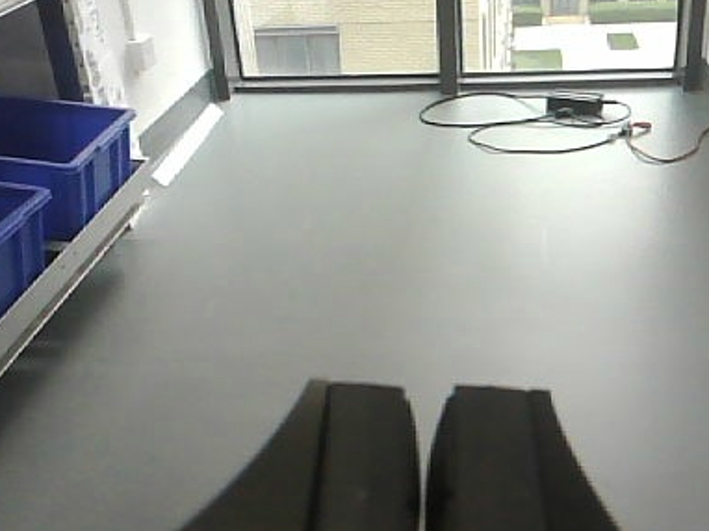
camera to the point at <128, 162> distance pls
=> 200.2 centimeters
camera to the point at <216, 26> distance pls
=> 306.6 centimeters
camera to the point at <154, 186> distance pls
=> 251.5 centimeters
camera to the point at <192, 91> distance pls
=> 292.6 centimeters
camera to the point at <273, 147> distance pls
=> 273.0 centimeters
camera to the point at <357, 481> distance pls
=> 10.0 centimeters
